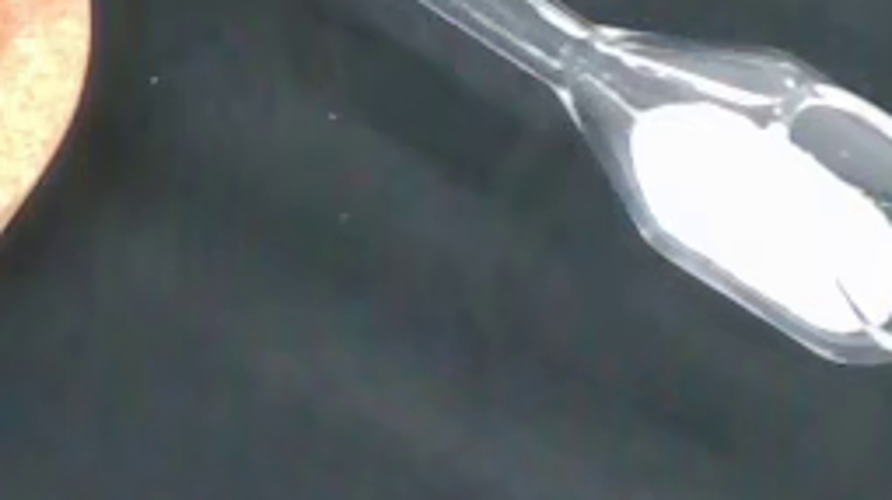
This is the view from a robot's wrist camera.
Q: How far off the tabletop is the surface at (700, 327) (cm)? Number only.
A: 0.0
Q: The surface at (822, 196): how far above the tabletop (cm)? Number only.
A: 1.7
